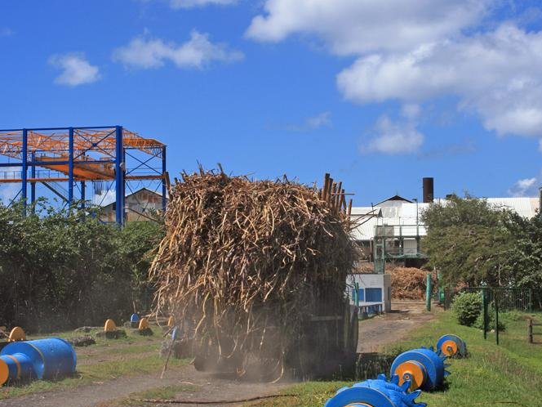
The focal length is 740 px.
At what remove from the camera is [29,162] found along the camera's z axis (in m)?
53.2

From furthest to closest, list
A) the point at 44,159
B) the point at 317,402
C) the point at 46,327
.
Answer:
1. the point at 44,159
2. the point at 46,327
3. the point at 317,402

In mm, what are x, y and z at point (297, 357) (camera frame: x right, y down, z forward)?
(500, 2899, 14052)

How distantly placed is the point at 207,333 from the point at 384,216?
63.2 metres

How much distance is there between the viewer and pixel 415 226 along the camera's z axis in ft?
214

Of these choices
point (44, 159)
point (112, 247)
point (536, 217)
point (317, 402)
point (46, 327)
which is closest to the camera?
point (317, 402)

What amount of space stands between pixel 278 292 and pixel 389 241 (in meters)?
52.4

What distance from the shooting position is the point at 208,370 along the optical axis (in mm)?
14709

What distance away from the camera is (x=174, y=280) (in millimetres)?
13978

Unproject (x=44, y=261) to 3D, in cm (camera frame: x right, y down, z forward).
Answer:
(-824, 209, 2714)

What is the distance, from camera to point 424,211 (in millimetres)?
61996

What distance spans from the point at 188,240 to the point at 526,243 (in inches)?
1147

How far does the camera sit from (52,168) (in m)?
55.9

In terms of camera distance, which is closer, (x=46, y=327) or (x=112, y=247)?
(x=46, y=327)

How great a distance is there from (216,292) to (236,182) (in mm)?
2206

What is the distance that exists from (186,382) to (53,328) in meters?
15.4

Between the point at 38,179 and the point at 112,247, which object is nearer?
the point at 112,247

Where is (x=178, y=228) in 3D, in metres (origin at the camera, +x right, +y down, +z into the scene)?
(-1.73, 0.47, 13.94)

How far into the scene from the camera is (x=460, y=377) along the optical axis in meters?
14.3

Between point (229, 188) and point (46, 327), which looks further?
point (46, 327)

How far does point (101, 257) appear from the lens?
102ft

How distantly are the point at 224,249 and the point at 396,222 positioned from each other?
193ft

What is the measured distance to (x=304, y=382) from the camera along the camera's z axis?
13437 millimetres
